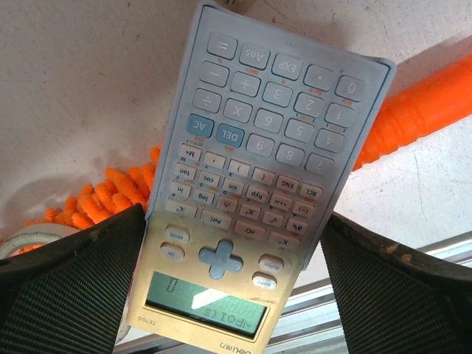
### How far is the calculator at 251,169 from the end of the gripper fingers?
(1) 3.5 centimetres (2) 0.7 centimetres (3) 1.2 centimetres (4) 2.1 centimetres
1

